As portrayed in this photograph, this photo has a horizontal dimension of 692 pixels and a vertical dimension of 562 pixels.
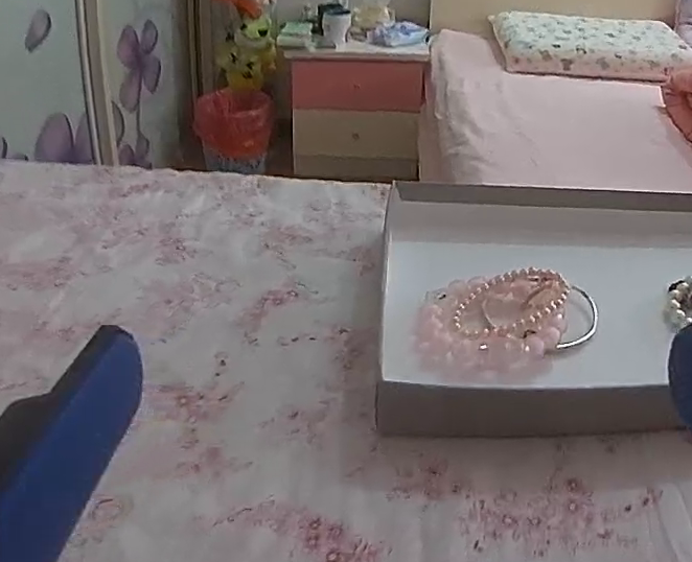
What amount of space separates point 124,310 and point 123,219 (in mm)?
117

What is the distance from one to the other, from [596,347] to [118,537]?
26.3 cm

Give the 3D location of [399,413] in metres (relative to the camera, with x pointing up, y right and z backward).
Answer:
(-0.060, 0.023, -0.286)

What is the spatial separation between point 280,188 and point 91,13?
1.225m

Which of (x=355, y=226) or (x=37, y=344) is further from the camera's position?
(x=355, y=226)

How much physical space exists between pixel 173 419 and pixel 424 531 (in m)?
0.130

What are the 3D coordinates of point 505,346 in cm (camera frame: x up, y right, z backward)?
(-3.6, 8.3, -33.3)

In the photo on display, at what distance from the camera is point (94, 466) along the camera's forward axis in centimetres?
9.4

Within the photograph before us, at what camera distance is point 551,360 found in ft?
1.103

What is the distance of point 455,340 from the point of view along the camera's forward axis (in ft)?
1.115

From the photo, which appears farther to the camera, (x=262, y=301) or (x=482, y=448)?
(x=262, y=301)

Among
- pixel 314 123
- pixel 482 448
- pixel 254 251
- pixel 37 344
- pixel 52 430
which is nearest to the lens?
pixel 52 430

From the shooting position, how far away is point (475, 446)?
29.0 cm

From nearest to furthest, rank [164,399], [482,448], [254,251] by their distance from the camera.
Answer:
1. [482,448]
2. [164,399]
3. [254,251]

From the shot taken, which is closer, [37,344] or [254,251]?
[37,344]

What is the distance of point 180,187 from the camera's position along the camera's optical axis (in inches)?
20.16

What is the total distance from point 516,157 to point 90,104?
3.540ft

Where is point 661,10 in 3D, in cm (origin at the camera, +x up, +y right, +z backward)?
(96.3, 116.3, -200.8)

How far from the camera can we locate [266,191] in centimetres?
51.0

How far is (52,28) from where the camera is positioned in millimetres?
1291

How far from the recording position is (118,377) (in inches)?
4.12

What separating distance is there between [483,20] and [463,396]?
2102 millimetres

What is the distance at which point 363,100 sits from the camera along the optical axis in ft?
6.623
